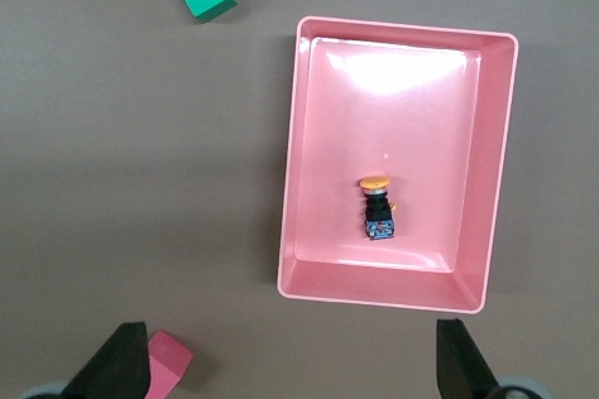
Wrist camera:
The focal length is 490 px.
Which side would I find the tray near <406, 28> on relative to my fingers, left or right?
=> right
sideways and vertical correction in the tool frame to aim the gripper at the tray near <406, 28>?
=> right 0.104 m / up 0.149 m
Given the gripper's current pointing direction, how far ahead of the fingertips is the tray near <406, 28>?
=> 0.393 m
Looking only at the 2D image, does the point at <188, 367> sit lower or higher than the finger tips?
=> lower
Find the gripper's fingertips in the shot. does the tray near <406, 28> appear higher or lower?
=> higher
